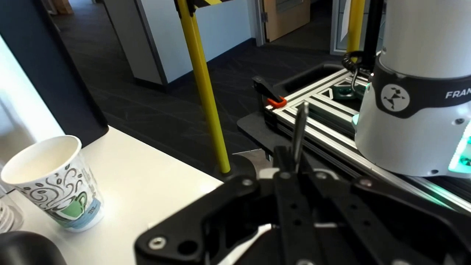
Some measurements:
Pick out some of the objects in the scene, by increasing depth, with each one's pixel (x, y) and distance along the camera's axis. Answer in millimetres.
black rounded object: [17, 247], 264 mm
paper coffee cup: [53, 173], 307 mm
black monitor: [27, 29], 435 mm
aluminum frame: [317, 133], 484 mm
black and red clamp: [261, 85], 605 mm
yellow stanchion post: [188, 21], 1061 mm
yellow stanchion post: [356, 15], 1383 mm
black rounded object: [240, 165], 1723 mm

